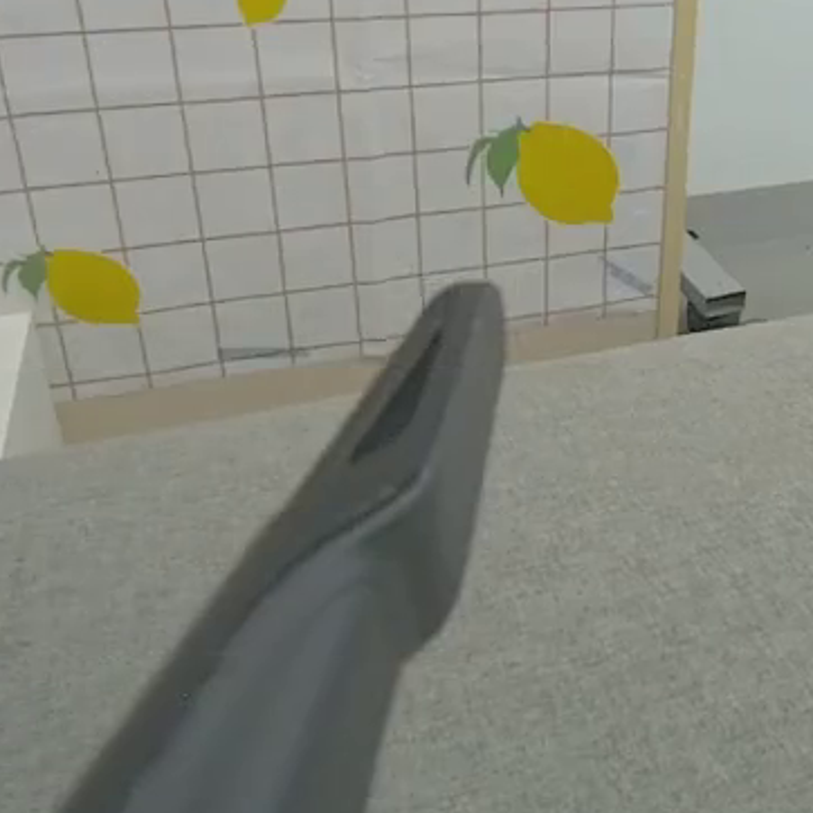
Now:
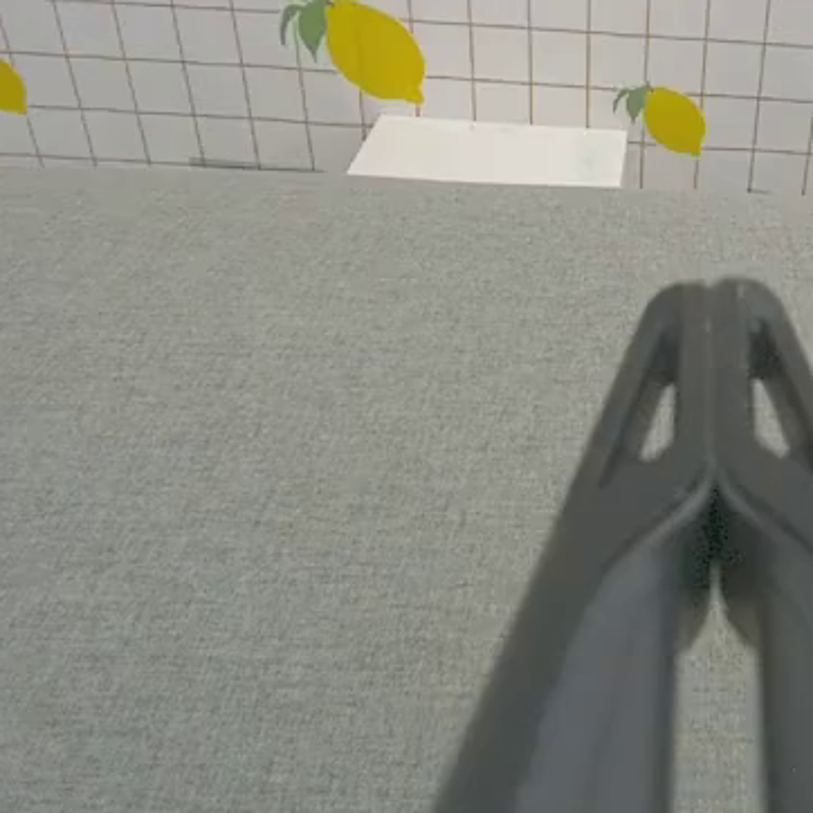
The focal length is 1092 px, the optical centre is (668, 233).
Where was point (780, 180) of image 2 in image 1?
[260, 332]
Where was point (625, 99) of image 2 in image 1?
[16, 273]
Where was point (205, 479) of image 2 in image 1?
out of view
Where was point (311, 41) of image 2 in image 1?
out of view
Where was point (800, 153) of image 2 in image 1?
[277, 296]
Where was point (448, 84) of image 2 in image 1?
out of view
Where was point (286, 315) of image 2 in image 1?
out of view
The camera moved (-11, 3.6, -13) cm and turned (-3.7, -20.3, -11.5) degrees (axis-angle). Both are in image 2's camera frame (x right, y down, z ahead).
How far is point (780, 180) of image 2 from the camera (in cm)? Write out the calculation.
Same point in image 1: (260, 332)
Lens distortion: small
With the camera's turn undone = (260, 332) rotated by (3.7, 20.3, 11.5) degrees = (659, 217)
Parallax in x = 659 − 780 = -121 px
Pixels from centre = 659 − 668 = -9 px
Depth = (focal length × move right − pixels from centre × move ahead) ÷ parallax = (1092 × (-11) − (-9) × (-13)) ÷ (-121) = (-12012 − 117) ÷ (-121) = -12129 ÷ (-121) = 100.2 cm
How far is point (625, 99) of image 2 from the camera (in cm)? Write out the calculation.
Same point in image 1: (16, 273)
Lens distortion: small
With the camera's turn undone = (16, 273) rotated by (3.7, 20.3, 11.5) degrees = (473, 123)
Parallax in x = 473 − 625 = -152 px
Pixels from centre = 473 − 668 = -195 px
Depth = (focal length × move right − pixels from centre × move ahead) ÷ parallax = (1092 × (-11) − (-195) × (-13)) ÷ (-152) = (-12012 − 2535) ÷ (-152) = -14547 ÷ (-152) = 95.7 cm
